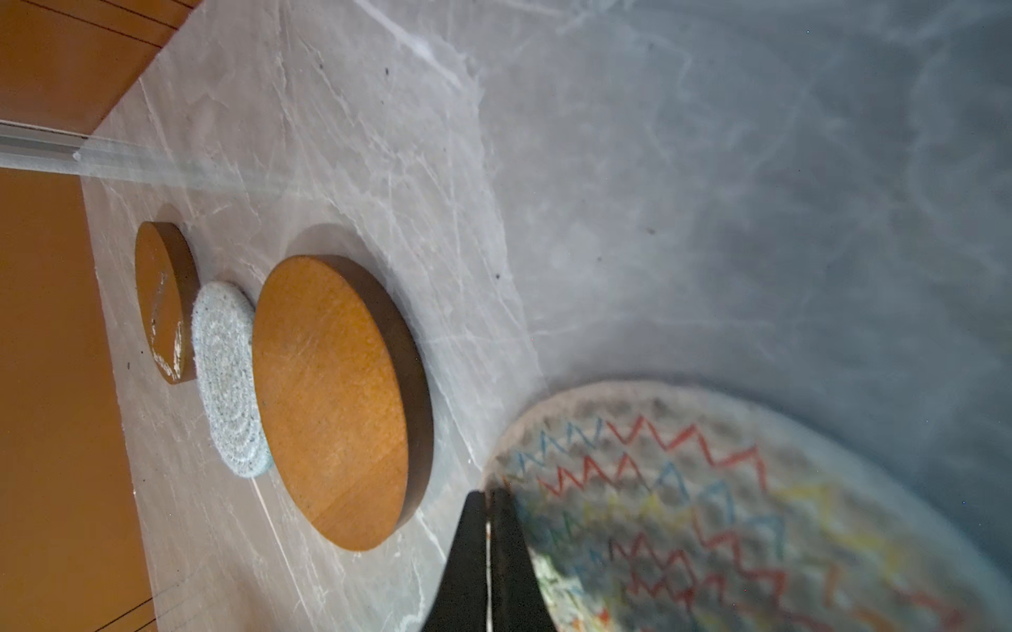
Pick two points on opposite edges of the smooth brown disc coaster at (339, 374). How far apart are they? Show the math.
Physical size: about 10.0 cm
Opposite edges: (315, 256), (373, 547)
Size in pixels = sqrt((373 - 315)^2 + (547 - 256)^2) = 297 px
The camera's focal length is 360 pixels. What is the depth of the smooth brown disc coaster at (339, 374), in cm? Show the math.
Distance = focal length * physical size / size in pixels = 360 * 10.0 / 297 = 12.1 cm
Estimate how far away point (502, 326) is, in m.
0.10
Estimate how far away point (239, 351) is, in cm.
18.9
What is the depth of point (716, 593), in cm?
6.9
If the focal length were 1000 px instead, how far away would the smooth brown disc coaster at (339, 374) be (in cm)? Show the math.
Distance = focal length * physical size / size in pixels = 1000 * 10.0 / 297 = 33.7 cm
